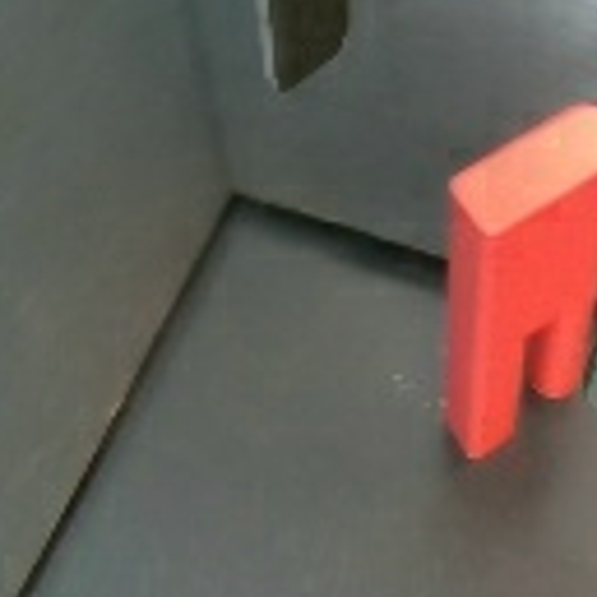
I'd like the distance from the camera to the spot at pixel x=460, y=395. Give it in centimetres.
About 28.2cm.
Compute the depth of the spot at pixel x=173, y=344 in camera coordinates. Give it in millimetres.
About 348mm.
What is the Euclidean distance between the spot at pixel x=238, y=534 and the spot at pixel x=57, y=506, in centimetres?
About 7.3cm.
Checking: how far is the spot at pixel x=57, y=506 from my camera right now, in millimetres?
About 303mm.
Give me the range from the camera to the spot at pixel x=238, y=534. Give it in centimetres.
About 29.5cm.
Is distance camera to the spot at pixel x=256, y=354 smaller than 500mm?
Yep.
